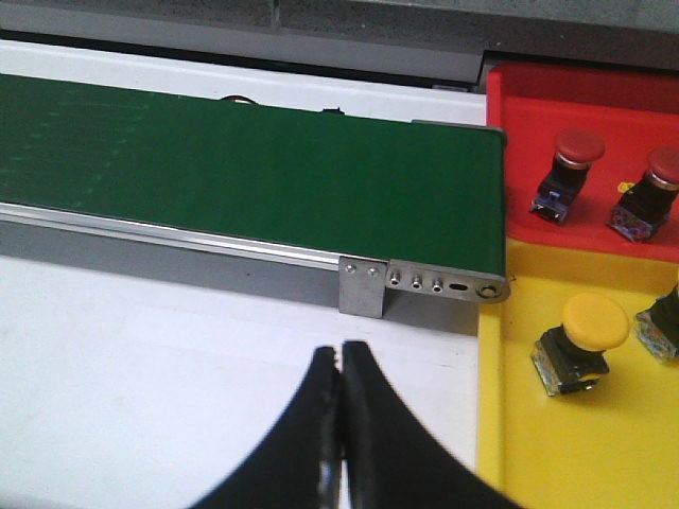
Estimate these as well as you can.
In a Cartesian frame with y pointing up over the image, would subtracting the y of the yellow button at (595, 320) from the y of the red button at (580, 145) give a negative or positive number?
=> positive
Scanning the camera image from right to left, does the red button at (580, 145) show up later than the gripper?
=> no
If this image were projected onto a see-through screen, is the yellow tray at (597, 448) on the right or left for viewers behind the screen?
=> left
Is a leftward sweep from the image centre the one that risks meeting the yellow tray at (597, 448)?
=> no
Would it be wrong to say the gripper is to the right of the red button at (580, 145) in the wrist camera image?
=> yes
